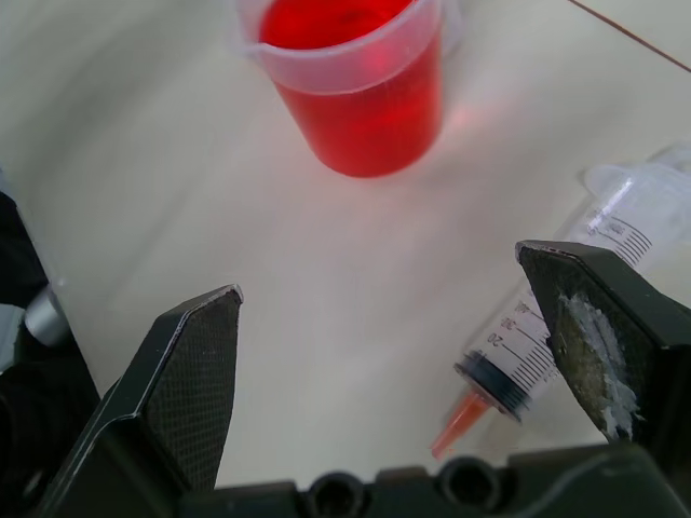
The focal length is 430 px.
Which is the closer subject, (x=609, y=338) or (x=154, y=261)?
(x=609, y=338)

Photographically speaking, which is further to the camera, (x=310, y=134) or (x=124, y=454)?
(x=310, y=134)

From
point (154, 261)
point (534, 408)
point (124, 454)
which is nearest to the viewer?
point (124, 454)

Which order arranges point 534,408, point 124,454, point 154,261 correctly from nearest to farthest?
point 124,454, point 534,408, point 154,261

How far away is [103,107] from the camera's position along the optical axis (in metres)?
0.30

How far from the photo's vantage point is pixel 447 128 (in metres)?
0.23

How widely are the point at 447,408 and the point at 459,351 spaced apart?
0.03 metres

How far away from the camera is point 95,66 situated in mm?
314

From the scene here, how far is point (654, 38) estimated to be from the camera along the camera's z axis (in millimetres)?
226

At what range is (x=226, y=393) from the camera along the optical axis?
0.279 ft

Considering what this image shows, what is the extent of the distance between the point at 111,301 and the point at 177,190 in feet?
0.25

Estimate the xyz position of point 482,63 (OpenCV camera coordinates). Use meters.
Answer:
(0.080, -0.111, 0.237)

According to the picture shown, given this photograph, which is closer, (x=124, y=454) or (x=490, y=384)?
(x=124, y=454)

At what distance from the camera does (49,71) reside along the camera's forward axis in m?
0.32

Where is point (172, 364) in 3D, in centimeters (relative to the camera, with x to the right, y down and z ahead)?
(-2.7, 1.7, 6.8)

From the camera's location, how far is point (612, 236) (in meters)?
0.18

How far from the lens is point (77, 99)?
30.6cm

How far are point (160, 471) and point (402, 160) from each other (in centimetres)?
19.8

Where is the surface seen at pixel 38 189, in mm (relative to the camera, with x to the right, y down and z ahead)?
(-204, -48, 286)

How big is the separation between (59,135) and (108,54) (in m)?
0.07

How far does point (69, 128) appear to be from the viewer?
29.8 cm

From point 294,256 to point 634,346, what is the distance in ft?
0.57
